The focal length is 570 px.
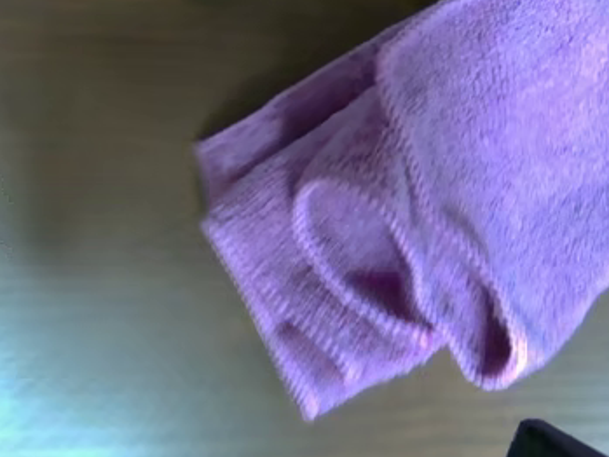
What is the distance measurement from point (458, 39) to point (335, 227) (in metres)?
0.062

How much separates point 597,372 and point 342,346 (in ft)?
0.444

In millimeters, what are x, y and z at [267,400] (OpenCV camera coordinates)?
(-13, 61, 199)

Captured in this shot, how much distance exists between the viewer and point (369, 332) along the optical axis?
18.5cm

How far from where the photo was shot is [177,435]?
0.619 ft

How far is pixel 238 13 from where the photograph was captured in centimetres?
17.9

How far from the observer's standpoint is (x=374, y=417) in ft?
0.711

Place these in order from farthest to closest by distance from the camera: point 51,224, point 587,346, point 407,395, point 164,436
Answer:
point 587,346 > point 407,395 > point 164,436 > point 51,224

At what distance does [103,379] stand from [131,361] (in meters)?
0.010

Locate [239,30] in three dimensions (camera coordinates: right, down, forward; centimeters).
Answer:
(-2.1, -6.2, 18.0)

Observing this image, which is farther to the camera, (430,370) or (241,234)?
(430,370)

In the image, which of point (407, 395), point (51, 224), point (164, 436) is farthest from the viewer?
point (407, 395)

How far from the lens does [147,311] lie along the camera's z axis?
17.9 centimetres

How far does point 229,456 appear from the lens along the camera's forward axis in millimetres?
197

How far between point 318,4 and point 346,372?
12.1cm

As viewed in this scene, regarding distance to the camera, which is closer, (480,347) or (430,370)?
(480,347)

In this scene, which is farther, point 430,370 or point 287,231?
point 430,370

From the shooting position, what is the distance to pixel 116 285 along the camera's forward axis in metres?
0.174

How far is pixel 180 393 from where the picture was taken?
0.187m

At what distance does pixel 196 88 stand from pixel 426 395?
0.471ft

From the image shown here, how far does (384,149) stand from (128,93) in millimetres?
78

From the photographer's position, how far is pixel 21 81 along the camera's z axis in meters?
0.157

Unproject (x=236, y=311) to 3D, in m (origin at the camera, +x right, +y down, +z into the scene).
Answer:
(-0.023, 0.028, 0.191)
